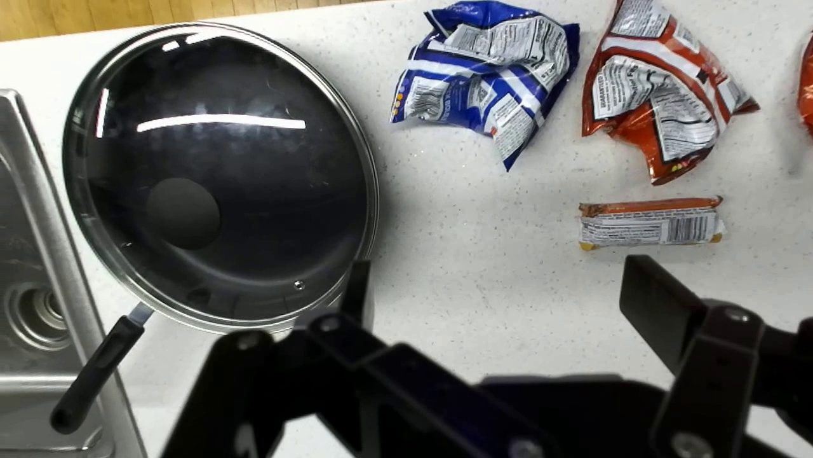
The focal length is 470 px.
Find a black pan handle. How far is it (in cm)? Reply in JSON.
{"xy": [98, 374], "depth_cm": 46.6}
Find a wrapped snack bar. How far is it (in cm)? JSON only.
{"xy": [655, 222], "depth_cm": 41.9}
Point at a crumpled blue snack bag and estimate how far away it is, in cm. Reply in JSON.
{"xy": [489, 76], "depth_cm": 38.1}
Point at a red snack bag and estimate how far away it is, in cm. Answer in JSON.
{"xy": [667, 90], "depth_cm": 36.2}
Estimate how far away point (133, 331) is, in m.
0.459
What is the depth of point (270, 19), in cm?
41.7
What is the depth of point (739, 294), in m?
0.450
